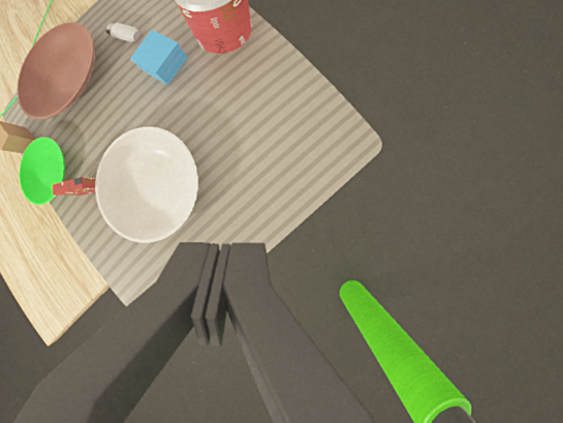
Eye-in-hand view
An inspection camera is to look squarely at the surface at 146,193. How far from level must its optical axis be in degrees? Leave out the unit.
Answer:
90
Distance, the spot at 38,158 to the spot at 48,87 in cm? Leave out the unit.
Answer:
11.0
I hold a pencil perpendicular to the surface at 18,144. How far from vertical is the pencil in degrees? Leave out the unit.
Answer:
90
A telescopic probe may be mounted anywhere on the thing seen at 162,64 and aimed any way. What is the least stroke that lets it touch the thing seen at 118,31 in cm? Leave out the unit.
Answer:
4.0
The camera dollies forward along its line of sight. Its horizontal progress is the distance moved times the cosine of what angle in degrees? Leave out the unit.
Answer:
88
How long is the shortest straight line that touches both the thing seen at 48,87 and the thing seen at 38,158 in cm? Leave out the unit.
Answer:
2.5
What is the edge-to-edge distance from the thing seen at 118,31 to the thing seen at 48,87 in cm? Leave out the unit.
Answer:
2.3
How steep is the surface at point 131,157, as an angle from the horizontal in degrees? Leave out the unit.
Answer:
36
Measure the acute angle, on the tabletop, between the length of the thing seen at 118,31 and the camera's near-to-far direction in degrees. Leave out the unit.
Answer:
65
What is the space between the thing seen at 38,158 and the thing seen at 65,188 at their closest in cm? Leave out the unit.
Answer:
1.7
